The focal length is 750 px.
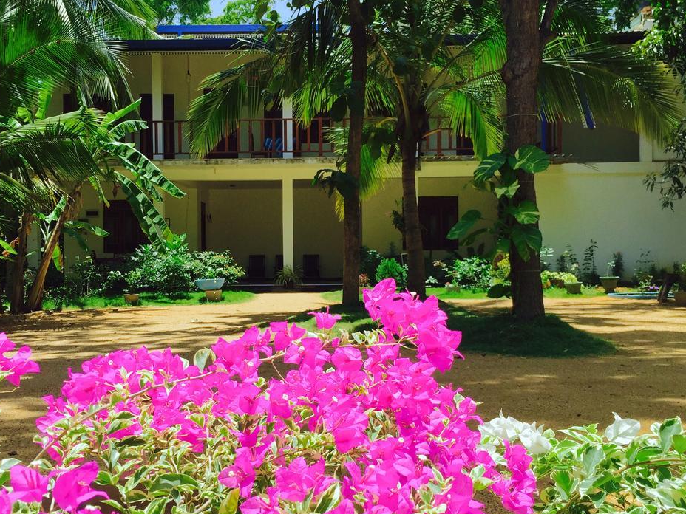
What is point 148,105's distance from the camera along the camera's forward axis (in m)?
18.7

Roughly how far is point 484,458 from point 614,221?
16.1 meters

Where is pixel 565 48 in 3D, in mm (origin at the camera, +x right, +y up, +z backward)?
(3264, 3062, -11205)

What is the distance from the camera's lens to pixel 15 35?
8275 millimetres

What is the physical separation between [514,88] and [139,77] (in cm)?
1265

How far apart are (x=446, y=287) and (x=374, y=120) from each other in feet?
14.8

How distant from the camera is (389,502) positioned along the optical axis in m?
1.23

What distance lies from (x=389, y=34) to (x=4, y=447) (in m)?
7.82

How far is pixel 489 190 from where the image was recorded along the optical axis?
8.35 meters

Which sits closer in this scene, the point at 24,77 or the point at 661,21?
the point at 24,77

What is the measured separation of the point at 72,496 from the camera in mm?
988

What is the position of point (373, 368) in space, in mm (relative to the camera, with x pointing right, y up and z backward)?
(71, -257, -1733)

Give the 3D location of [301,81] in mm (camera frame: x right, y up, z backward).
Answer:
(-588, 2457, -10536)

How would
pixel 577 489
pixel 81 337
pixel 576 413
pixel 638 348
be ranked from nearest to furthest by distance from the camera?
pixel 577 489 < pixel 576 413 < pixel 638 348 < pixel 81 337

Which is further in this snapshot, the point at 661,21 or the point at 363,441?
the point at 661,21

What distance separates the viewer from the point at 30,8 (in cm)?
1032

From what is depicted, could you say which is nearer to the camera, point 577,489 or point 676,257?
point 577,489

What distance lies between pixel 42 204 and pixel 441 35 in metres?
6.33

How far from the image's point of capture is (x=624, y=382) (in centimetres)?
580

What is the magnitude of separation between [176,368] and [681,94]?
15474 mm

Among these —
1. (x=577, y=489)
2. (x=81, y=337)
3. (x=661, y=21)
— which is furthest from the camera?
(x=661, y=21)

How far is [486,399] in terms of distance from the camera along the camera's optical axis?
5.06 metres

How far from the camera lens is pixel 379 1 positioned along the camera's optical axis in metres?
9.30
